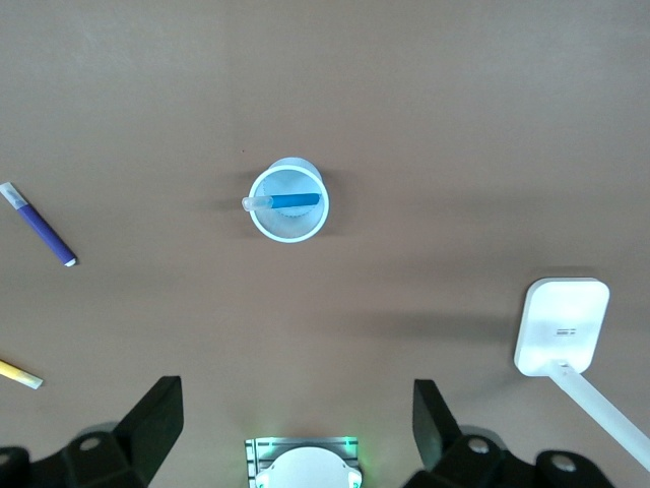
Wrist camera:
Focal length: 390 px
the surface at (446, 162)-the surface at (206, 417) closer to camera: The surface at (446, 162).
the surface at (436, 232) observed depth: 559 mm.
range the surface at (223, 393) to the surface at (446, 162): 500 mm.
